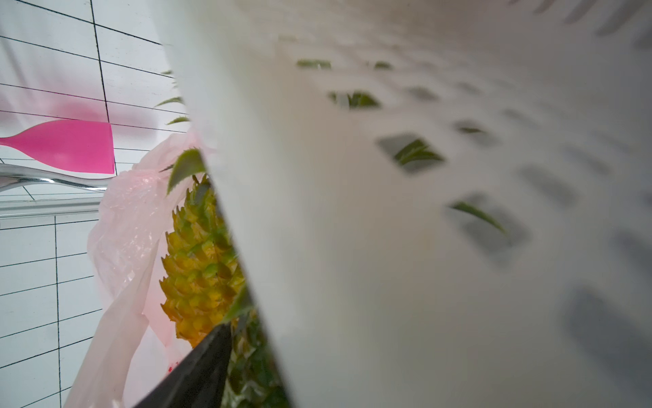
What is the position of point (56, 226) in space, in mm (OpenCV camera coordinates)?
(-670, 55, 585)

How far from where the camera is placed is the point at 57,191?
1.809 ft

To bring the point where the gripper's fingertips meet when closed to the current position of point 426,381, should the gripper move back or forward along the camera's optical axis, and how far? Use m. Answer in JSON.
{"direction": "back", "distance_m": 0.024}

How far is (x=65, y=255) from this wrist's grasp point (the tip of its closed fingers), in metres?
0.802

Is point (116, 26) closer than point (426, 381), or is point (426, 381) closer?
point (426, 381)

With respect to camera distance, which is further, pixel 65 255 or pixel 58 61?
pixel 65 255

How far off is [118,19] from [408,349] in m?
0.436

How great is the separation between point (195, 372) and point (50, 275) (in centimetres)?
78.5

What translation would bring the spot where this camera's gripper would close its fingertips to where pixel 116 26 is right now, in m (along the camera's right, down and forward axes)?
(-0.258, -0.262, 0.196)

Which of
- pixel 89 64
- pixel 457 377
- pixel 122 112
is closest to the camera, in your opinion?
pixel 457 377

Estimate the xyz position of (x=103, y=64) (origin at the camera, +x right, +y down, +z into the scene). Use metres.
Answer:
(-0.308, -0.187, 0.328)

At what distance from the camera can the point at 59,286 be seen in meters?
0.551

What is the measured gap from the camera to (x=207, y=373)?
7.1 centimetres

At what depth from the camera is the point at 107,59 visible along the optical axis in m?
0.324

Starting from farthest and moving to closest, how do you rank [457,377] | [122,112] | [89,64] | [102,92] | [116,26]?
1. [122,112]
2. [102,92]
3. [89,64]
4. [116,26]
5. [457,377]

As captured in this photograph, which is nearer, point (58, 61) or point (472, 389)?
point (472, 389)

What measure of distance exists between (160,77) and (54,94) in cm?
15.0

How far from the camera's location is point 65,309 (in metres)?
0.542

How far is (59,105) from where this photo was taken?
361mm

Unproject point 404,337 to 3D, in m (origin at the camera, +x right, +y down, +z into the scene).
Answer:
(0.029, 0.042, 0.076)

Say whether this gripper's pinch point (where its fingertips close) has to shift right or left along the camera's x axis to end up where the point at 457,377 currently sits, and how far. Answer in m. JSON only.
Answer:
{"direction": "right", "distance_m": 0.039}

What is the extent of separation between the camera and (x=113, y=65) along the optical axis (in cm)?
33.3

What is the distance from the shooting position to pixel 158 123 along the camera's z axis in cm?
45.5

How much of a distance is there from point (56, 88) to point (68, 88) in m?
0.012

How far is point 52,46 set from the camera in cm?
29.0
